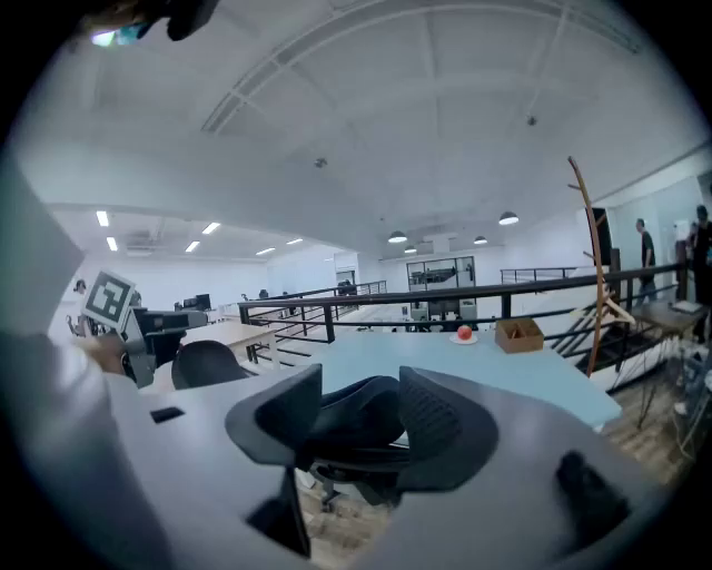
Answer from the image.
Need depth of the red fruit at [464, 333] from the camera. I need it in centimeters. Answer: 81 centimeters
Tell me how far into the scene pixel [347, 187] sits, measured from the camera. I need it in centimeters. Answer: 386 centimeters
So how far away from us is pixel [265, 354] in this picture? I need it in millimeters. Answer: 2134 millimeters
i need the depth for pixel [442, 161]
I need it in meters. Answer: 3.03 meters
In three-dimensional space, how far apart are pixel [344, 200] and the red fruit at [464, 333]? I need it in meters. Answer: 4.53 meters
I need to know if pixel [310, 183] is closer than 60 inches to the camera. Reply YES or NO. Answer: NO
